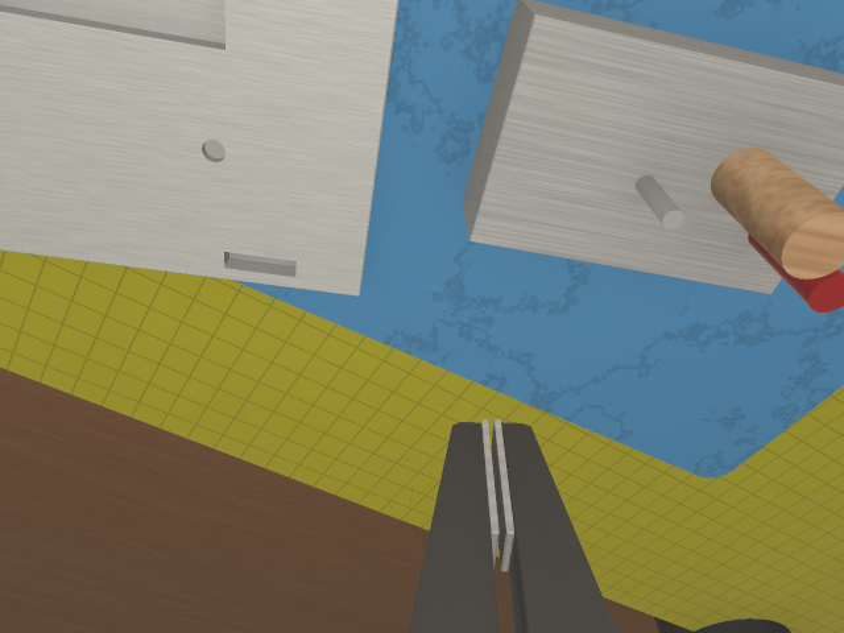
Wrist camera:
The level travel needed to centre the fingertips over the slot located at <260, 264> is 8.4 cm.
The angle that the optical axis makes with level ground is 54°.
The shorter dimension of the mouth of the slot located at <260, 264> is 0.7 cm.
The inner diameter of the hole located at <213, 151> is 0.8 cm.
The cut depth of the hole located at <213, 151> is 0.4 cm.
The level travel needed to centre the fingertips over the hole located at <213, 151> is 7.9 cm.
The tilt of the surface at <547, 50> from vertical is 90°.
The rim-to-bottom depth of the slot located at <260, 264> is 0.8 cm.
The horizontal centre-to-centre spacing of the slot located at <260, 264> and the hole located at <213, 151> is 4.6 cm.
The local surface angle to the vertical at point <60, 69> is 90°.
